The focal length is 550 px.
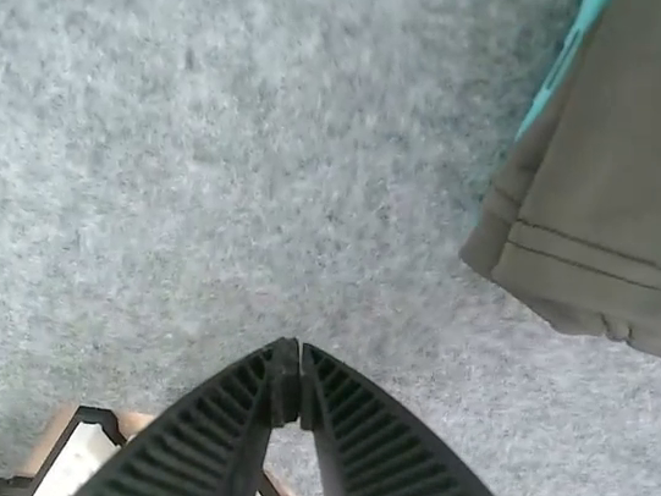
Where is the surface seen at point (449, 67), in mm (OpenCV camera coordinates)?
(40, -60, 186)

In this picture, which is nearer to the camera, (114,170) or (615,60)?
(615,60)

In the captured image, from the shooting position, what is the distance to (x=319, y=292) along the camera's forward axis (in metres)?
0.224

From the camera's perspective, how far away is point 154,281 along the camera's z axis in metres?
0.224

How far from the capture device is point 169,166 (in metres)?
0.204

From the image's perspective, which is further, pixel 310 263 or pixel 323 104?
pixel 310 263

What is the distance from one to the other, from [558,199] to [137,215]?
15.0cm

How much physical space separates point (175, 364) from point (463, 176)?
0.474ft

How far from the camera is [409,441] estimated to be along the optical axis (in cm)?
9.7

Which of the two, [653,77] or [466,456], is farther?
[466,456]

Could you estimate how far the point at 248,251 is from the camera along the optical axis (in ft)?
0.712

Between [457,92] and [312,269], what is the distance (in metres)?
0.085

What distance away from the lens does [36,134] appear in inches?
7.93

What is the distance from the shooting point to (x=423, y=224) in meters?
0.210

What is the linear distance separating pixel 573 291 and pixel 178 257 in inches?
5.68

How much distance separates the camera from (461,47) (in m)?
0.183

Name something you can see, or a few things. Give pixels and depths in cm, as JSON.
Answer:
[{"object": "dark olive shirt", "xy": [623, 180], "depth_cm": 15.5}]

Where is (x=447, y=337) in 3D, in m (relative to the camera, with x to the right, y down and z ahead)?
(0.049, 0.038, 0.230)
